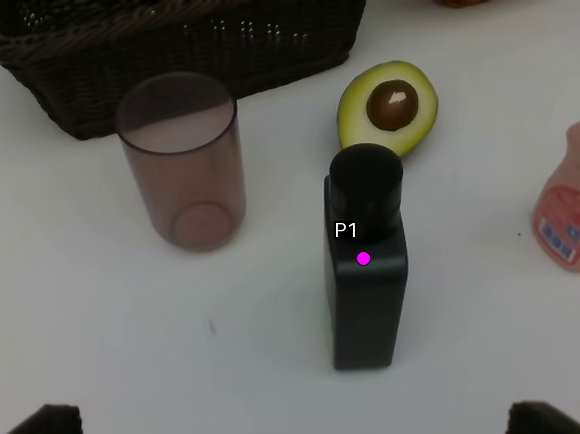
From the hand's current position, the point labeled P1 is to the right.
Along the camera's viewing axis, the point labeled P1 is 28.8 cm out.
